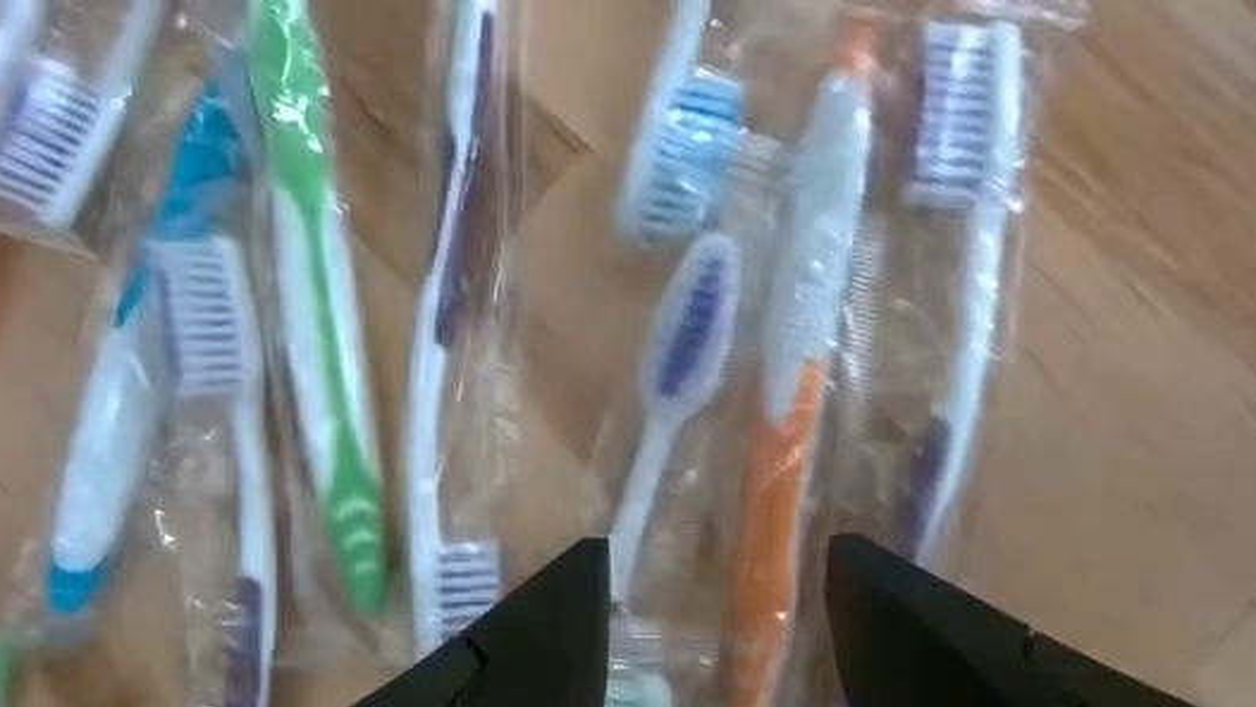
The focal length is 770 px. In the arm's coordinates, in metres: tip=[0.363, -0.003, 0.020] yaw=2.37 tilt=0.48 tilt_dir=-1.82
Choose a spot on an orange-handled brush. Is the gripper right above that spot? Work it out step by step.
Orange-handled brush: pixel (782, 517)
Going straight down, the gripper lands at: (753, 546)
Error right in the image ≈ 0.004 m
Error up in the image ≈ 0.004 m
Image right, in the arm's axes = (cos(yaw), sin(yaw)) = (cos(2.37), sin(2.37)) = (-0.717, 0.697)
Image up, in the arm's axes = (-sin(yaw), cos(yaw)) = (-0.697, -0.717)
Move = error right · image right + error up · image up = 0.004 · (-0.717, 0.697) + 0.004 · (-0.697, -0.717) = (-0.006, 0.000) m
Target = tip + move = (0.363, -0.003) + (-0.006, 0.000) = (0.357, -0.003) m
Distance to move = √((-0.006)² + 0.000²) = 0.006 m
Lined up (within 0.02 m)? 0.006 < 0.02, so yes
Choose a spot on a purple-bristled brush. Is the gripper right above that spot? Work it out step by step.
Purple-bristled brush: pixel (676, 359)
Going straight down, the gripper lands at: (753, 546)
Error right in the image ≈ -0.012 m
Error up in the image ≈ 0.031 m
Image right, in the arm's axes = (cos(yaw), sin(yaw)) = (cos(2.37), sin(2.37)) = (-0.717, 0.697)
Image up, in the arm's axes = (-sin(yaw), cos(yaw)) = (-0.697, -0.717)
Move = error right · image right + error up · image up = -0.012 · (-0.717, 0.697) + 0.031 · (-0.697, -0.717) = (-0.013, -0.031) m
Target = tip + move = (0.363, -0.003) + (-0.013, -0.031) = (0.350, -0.034) m
Distance to move = √((-0.013)² + (-0.031)²) = 0.034 m
Lined up (within 0.02 m)? 0.034 ≥ 0.02, so no
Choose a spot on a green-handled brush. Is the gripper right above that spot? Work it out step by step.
Green-handled brush: pixel (321, 335)
Going straight down, the gripper lands at: (753, 546)
Error right in the image ≈ -0.077 m
Error up in the image ≈ 0.036 m
Image right, in the arm's axes = (cos(yaw), sin(yaw)) = (cos(2.37), sin(2.37)) = (-0.717, 0.697)
Image up, in the arm's axes = (-sin(yaw), cos(yaw)) = (-0.697, -0.717)
Move = error right · image right + error up · image up = -0.077 · (-0.717, 0.697) + 0.036 · (-0.697, -0.717) = (0.030, -0.079) m
Target = tip + move = (0.363, -0.003) + (0.030, -0.079) = (0.393, -0.082) m
Distance to move = √(0.030² + (-0.079)²) = 0.085 m
Lined up (within 0.02 m)? 0.085 ≥ 0.02, so no
